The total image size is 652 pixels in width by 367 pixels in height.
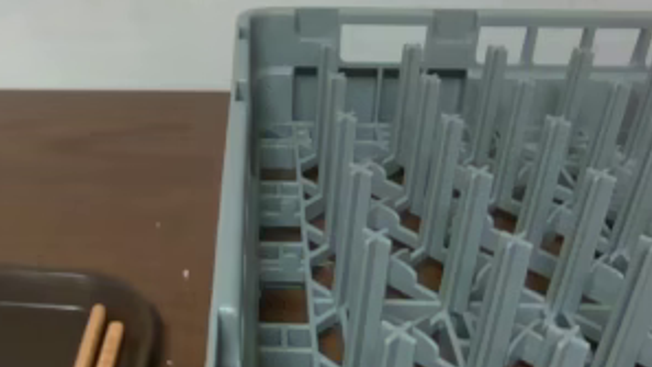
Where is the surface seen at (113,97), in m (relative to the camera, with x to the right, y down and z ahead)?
(-0.182, -0.073, 0.588)

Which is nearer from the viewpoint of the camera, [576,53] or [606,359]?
[606,359]

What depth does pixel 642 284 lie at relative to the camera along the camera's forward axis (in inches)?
11.83

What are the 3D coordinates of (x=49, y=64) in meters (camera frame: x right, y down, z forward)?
(-0.235, -0.101, 0.580)

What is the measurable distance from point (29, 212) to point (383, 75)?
0.248m

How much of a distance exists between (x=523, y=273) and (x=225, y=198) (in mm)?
116

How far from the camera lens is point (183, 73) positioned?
23.45 inches

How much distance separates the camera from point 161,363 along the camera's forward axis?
331 millimetres

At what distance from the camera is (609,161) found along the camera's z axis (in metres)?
0.491

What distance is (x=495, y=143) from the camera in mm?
508

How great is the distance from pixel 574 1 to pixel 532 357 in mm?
357

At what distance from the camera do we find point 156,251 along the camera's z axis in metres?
0.408

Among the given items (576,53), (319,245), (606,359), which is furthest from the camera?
(576,53)

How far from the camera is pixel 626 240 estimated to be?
42.9 centimetres

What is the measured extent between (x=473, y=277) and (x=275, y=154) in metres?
0.176

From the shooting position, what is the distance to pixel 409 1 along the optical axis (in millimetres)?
582

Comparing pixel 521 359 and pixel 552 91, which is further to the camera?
pixel 552 91

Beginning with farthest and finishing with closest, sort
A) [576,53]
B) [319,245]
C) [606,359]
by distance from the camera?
1. [576,53]
2. [319,245]
3. [606,359]

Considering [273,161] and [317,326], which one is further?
[273,161]

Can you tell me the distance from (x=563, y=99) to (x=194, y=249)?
0.252 meters

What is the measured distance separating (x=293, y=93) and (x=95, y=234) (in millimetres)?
171

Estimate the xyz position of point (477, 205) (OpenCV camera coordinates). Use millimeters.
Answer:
(67, 10, 337)

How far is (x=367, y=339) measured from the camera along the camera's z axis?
302 millimetres
